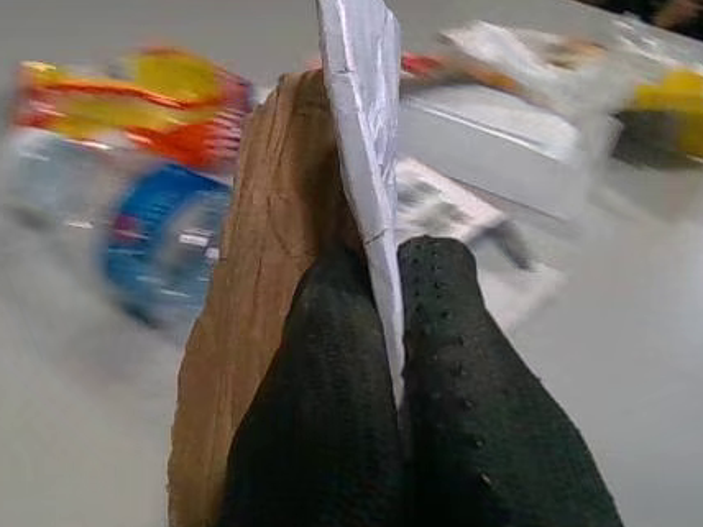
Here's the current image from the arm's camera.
Work out which of the cardboard scrap at <288, 261> and pixel <528, 396> is closer to the camera. pixel <528, 396>
Let me know the depth of pixel <636, 76>. Give it in centimetres. Just the number. 42.3
For this image, determine the depth of pixel <427, 109>. Give it in centimetres. Just the number. 39.8
Based on this photo, what's the distance between pixel <86, 110> and pixel <427, 109> (centimetres)? Just the number. 19.3
Could you tell me how far apart pixel <636, 76> and the cardboard scrap at <288, 261> really are (centimetres)? Just the number. 38.8
